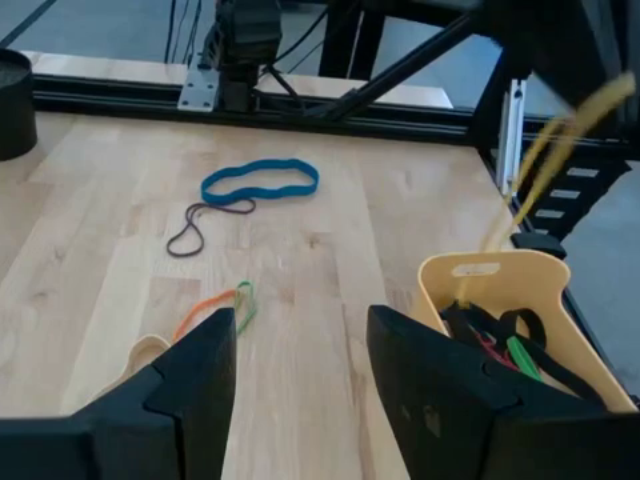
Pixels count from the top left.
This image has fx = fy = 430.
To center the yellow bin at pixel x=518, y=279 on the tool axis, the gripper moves 0.22 m to the right and 0.11 m down.
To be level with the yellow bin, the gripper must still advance 0.26 m.
